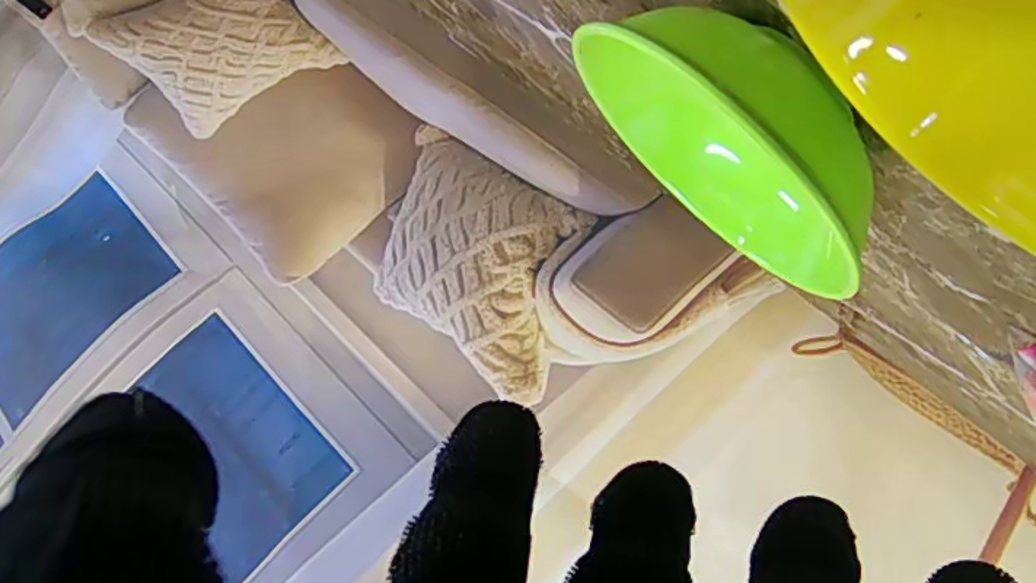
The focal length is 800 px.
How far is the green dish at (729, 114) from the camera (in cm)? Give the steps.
Physical span ≈ 10.9 cm
Edge pixels: (634, 17), (862, 245)
Span in the image = √((862 - 634)² + (245 - 17)²) = 322 px
Depth = focal length × physical span / span in the image = 800 × 10.9 / 322 = 27.1 cm
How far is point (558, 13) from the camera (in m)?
0.44
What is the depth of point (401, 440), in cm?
61.2
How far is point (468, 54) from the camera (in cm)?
69.7
